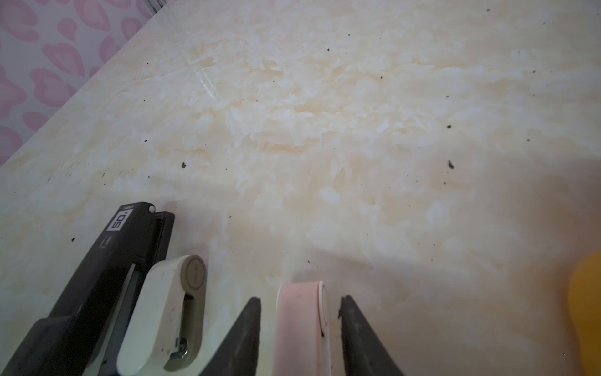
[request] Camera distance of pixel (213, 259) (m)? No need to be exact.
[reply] 0.17 m.
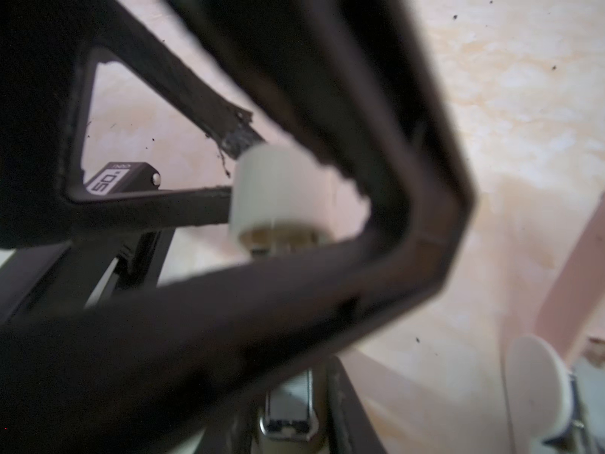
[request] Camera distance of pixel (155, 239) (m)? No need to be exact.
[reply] 0.13 m.
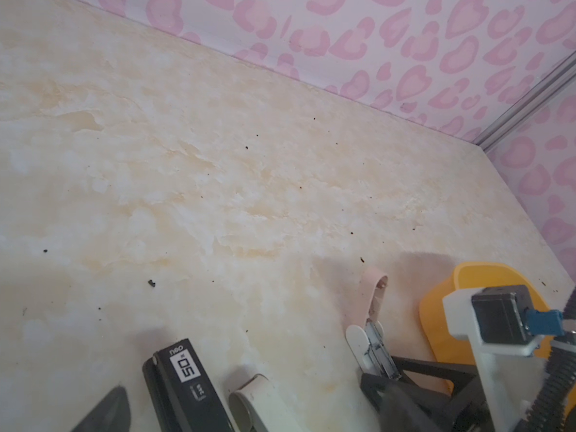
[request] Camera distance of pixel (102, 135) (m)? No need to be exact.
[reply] 0.32 m.
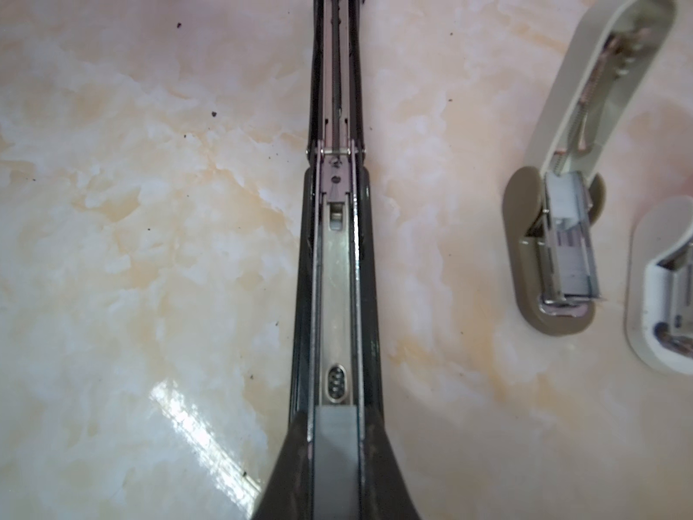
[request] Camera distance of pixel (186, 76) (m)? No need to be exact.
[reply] 0.17 m.
